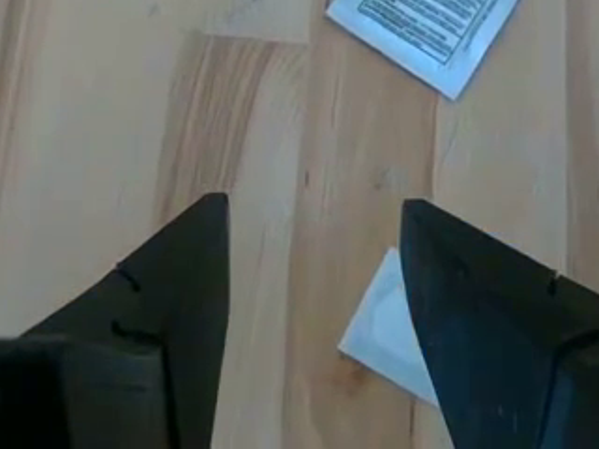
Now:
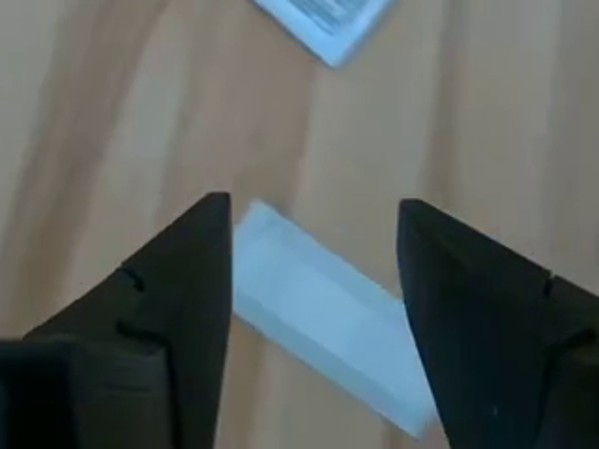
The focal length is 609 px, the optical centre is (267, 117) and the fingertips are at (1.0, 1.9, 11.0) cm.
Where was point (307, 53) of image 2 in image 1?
[423, 86]
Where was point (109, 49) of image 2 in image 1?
[220, 106]
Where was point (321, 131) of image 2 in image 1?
[448, 168]
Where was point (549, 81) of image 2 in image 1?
out of view
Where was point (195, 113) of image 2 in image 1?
[315, 161]
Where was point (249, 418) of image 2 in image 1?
out of view
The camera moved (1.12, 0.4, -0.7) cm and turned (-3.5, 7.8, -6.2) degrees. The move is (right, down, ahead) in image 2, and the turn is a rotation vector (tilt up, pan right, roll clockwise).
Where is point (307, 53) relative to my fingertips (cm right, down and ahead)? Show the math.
In image 1: (423, 86)
Lens distortion: small
With the camera's turn undone = (423, 86) rotated by (3.5, -7.8, 6.2) degrees = (342, 62)
Shift in x = 342 − 307 = 35 px
Pixels from centre = 342 − 267 = 75 px
Depth = (focal length × move right − pixels from centre × move ahead) / shift = (609 × 1.12 − 75 × (-0.7)) / 35 = (682.08 − (-52.5)) / 35 = 734.58 / 35 = 21.0 cm
Right of the camera = (x − centre x) × depth / focal length = (307 − 267) × 21.0 / 609 = 1.4 cm
Down from the camera = (y − centre y) × depth / focal length = (53 − 117) × 21.0 / 609 = -2.2 cm
From the fingertips = (right, down, depth) − fingertips = (1.4, -2.2, 21.0) − (1.0, 1.9, 11.0) = (0.4, -4.1, 10.0) cm
Between the fingers? no
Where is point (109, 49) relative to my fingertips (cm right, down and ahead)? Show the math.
In image 1: (220, 106)
Lens distortion: small
With the camera's turn undone = (220, 106) rotated by (3.5, -7.8, 6.2) degrees = (139, 58)
Shift in x = 139 − 109 = 30 px
Pixels from centre = 139 − 267 = -128 px
Depth = (focal length × move right − pixels from centre × move ahead) / shift = (609 × 1.12 − (-128) × (-0.7)) / 30 = (682.08 − 89.6) / 30 = 592.48 / 30 = 19.7 cm
Right of the camera = (x − centre x) × depth / focal length = (109 − 267) × 19.7 / 609 = -5.1 cm
Down from the camera = (y − centre y) × depth / focal length = (49 − 117) × 19.7 / 609 = -2.2 cm
From the fingertips = (right, down, depth) − fingertips = (-5.1, -2.2, 19.7) − (1.0, 1.9, 11.0) = (-6.1, -4.1, 8.7) cm
Between the fingers? no
